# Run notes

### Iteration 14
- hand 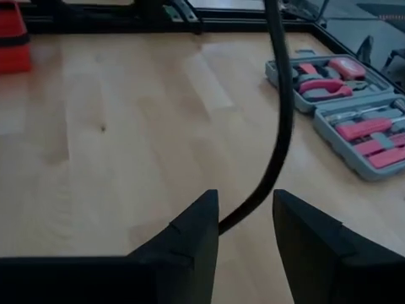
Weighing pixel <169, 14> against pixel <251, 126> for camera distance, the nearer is pixel <251, 126>.
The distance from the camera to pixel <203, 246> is 0.07 m.
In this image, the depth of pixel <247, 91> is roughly 0.43 m.
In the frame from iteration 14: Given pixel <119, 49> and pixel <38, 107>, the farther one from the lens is pixel <119, 49>.

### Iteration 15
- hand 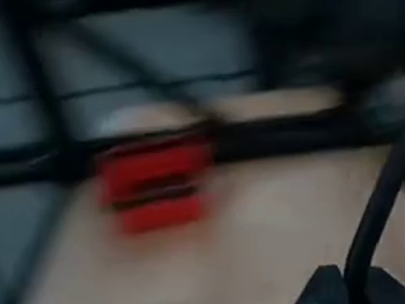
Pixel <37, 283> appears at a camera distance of 0.56 m.

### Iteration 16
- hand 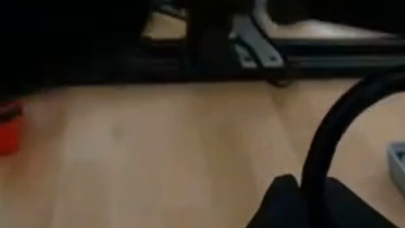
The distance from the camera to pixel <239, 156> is 0.47 m.
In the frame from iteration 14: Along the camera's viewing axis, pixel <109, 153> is 0.31 m out.
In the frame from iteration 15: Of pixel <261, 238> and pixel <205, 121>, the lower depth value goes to pixel <261, 238>.
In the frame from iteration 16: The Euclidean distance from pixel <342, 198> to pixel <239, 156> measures 0.39 m.
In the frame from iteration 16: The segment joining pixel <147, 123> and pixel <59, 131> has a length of 0.09 m.
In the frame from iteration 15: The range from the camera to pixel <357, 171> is 0.62 m.
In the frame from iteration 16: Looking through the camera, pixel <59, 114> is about 0.52 m away.
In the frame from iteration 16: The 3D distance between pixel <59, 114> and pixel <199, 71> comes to 0.16 m.
